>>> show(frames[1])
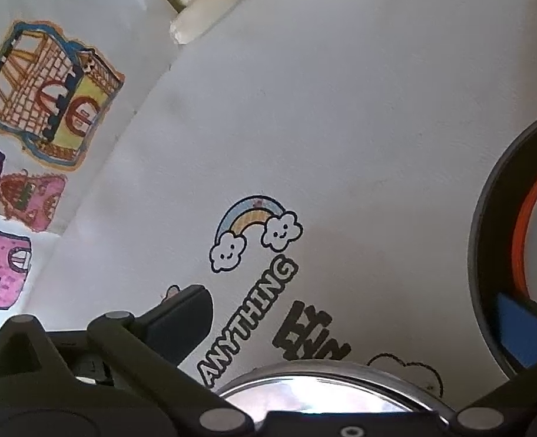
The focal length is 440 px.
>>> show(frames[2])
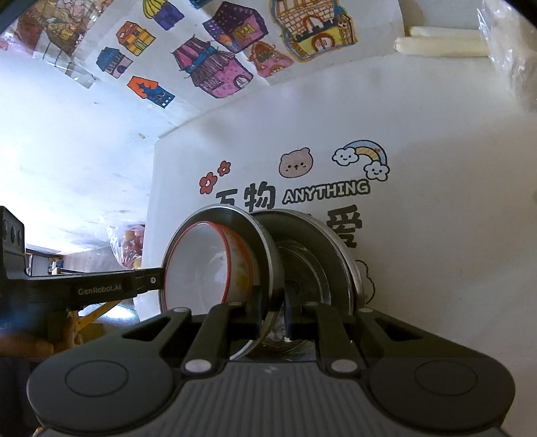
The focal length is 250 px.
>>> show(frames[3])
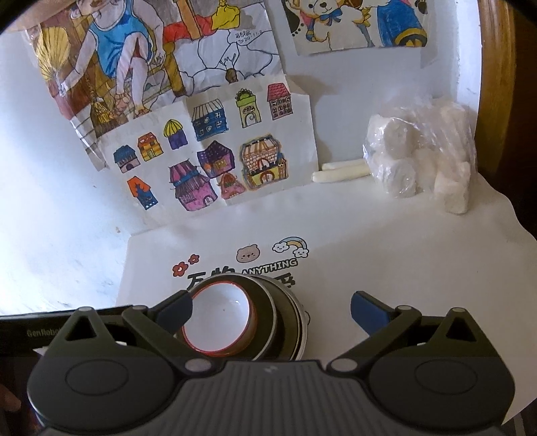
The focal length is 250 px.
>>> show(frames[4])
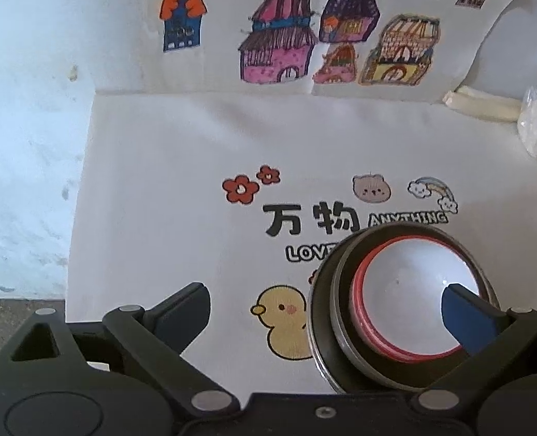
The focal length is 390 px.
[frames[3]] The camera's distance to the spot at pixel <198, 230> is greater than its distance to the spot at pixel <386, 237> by 0.117 metres.
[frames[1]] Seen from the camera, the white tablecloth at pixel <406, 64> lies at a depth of 0.225 metres.
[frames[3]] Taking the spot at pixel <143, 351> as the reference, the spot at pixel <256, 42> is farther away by 0.234 metres.
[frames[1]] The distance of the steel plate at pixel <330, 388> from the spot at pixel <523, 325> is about 0.094 metres.
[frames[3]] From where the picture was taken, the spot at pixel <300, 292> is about 0.335 metres away.
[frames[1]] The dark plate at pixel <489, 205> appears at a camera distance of 0.143 metres.
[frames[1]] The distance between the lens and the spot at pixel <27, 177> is 0.284 metres.
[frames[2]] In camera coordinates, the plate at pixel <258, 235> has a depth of 0.152 metres.
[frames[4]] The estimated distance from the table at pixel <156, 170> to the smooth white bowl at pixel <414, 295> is 0.245 metres.
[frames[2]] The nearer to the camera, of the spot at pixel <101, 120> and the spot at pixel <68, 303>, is the spot at pixel <68, 303>.
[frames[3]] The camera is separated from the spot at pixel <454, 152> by 0.289 metres.
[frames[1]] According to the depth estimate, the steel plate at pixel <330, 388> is 0.178 metres from the camera.
